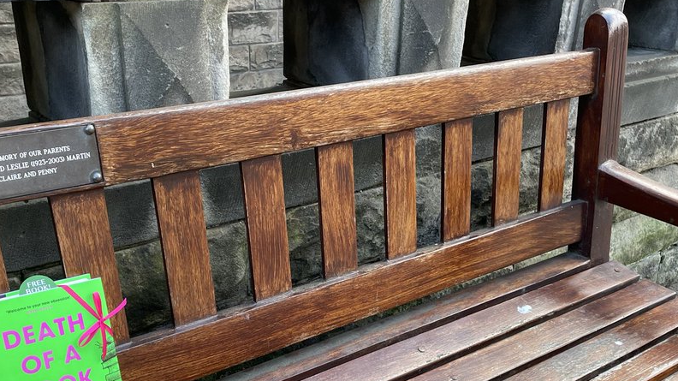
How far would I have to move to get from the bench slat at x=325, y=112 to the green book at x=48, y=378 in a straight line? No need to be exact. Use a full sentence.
A straight line from the bench slat at x=325, y=112 to the green book at x=48, y=378 would be 2 ft long.
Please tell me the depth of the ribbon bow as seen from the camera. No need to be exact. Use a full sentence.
Looking through the camera, the ribbon bow is about 5 ft away.
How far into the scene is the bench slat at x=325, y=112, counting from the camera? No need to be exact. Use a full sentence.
The camera is separated from the bench slat at x=325, y=112 by 5 ft.
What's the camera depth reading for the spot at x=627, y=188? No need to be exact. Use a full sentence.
Looking through the camera, the spot at x=627, y=188 is about 7 ft away.
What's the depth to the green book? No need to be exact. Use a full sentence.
Judging by eye, the green book is 5 ft from the camera.
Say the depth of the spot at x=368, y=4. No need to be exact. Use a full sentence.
The spot at x=368, y=4 appears at a camera distance of 6 ft.
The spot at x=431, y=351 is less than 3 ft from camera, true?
no
